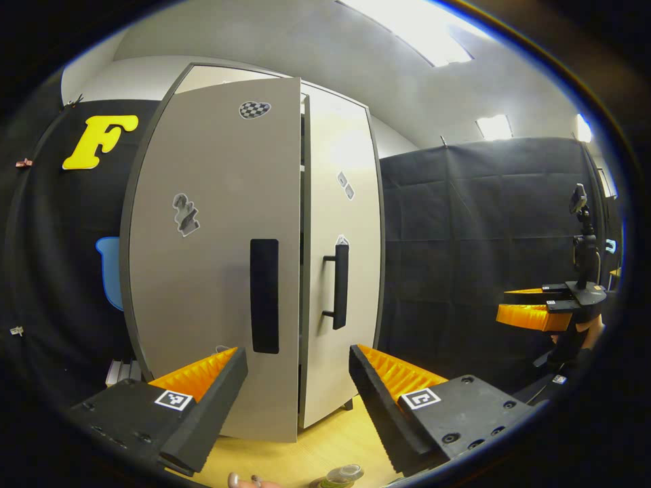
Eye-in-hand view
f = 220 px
Operator: Distance, the point at (183,178) to the point at (471,263) (mm)?
Robot: 1243 mm.
Operator: How far is the point at (472,285) from me, looking through this camera (mm)?
Robot: 949 mm.
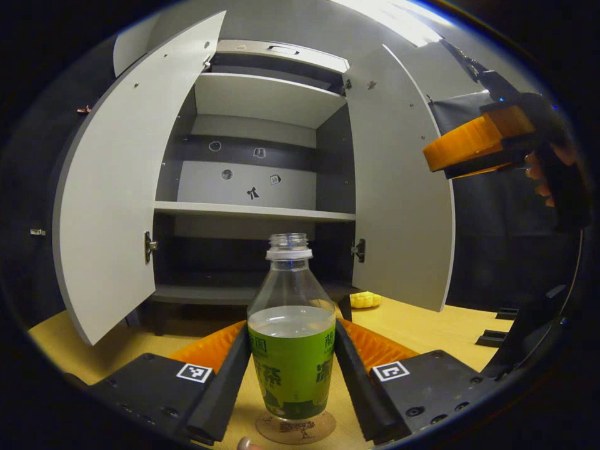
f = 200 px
Operator: Distance, the point at (130,307) to the table near (442,331) (mm)?
Robot: 714 mm.
Operator: How far is the point at (227,309) from me, looking through this camera (mm)?
Robot: 555 mm.
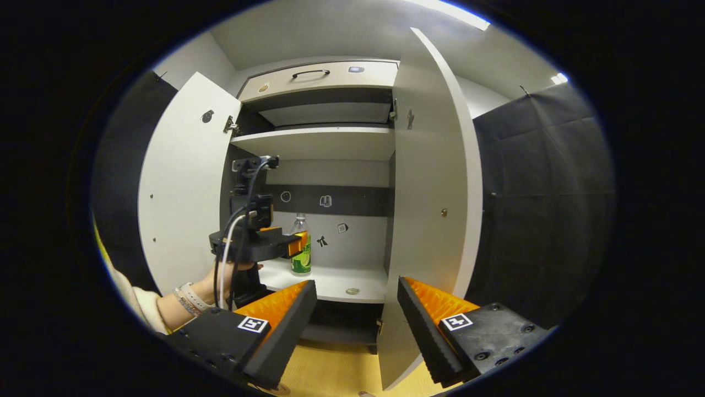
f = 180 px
Operator: Distance, the open cabinet near (325,143) to the point at (396,79) (mm)?
Robot: 287 mm.
Operator: How far is the point at (396,79) from me, looking through this camera (mm)?
Robot: 334 mm.
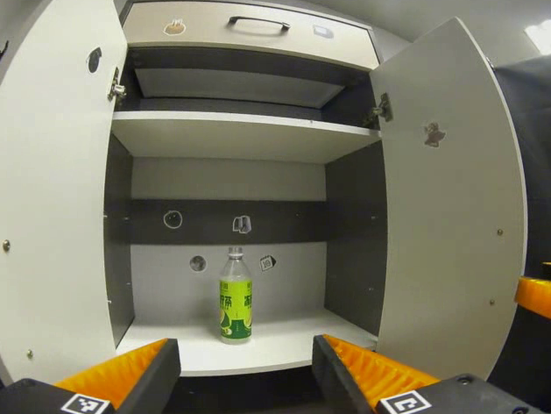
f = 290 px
Operator: Distance, the point at (196,221) to the bottle near (236,296) (mm)?
Robot: 237 mm.
Operator: How far is the bottle near (236,296) from me, looking through this camera (mm)?
Robot: 484 mm.
